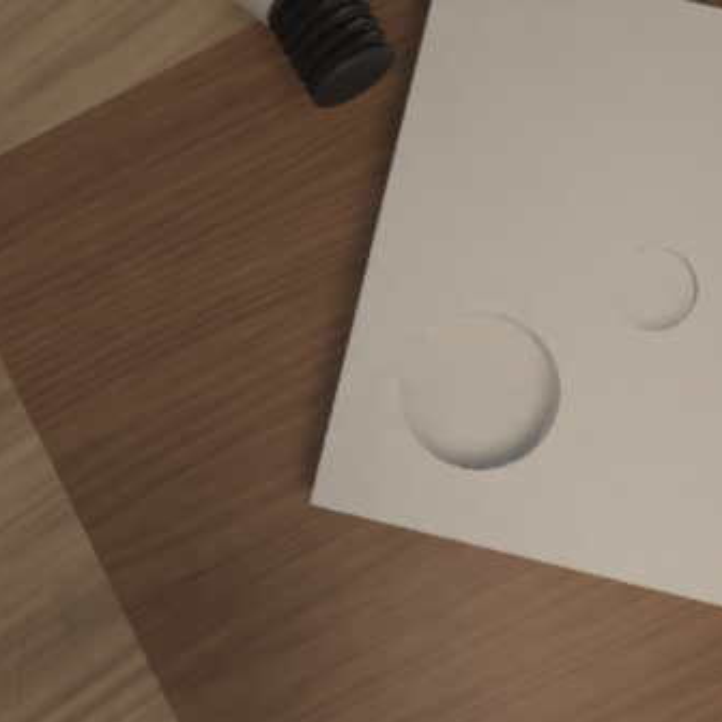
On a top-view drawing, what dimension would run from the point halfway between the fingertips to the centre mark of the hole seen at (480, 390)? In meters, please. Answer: 0.07
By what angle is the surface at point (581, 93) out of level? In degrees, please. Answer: 0
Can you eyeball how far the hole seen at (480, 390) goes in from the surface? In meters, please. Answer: 0.01
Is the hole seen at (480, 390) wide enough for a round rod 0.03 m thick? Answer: Yes
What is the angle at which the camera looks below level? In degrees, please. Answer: 86
